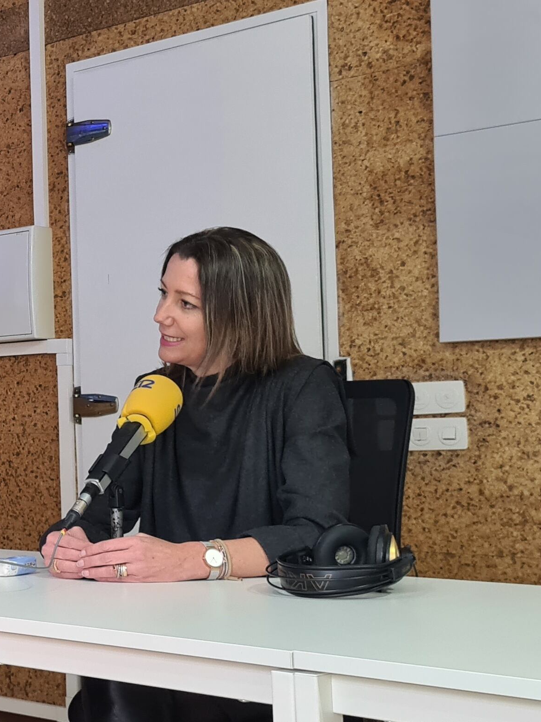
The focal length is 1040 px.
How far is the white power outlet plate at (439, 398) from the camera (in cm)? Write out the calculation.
Opposite edges: (414, 399), (465, 397)
Real size across the line of sight ≈ 13.5 cm
Size in pixels = √((465 - 414)² + (399 - 397)²) = 51 px
Distance from the camera = focal length × real size / size in pixels = 1040 × 13.5 / 51 = 275.3 cm
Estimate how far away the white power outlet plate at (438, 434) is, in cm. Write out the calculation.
Opposite edges: (410, 435), (468, 433)
Real size across the line of sight ≈ 15.3 cm
Size in pixels = √((468 - 410)² + (435 - 433)²) = 58 px
Distance from the camera = focal length × real size / size in pixels = 1040 × 15.3 / 58 = 274.3 cm
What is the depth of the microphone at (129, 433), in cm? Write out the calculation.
Opposite edges: (160, 374), (66, 530)
Real size across the line of sight ≈ 31.2 cm
Size in pixels = √((160 - 66)² + (530 - 374)²) = 182 px
Distance from the camera = focal length × real size / size in pixels = 1040 × 31.2 / 182 = 178.3 cm
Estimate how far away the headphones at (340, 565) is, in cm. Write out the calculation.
Opposite edges: (270, 565), (415, 564)
Real size across the line of sight ≈ 21.2 cm
Size in pixels = √((415 - 270)² + (565 - 564)²) = 145 px
Distance from the camera = focal length × real size / size in pixels = 1040 × 21.2 / 145 = 152.1 cm
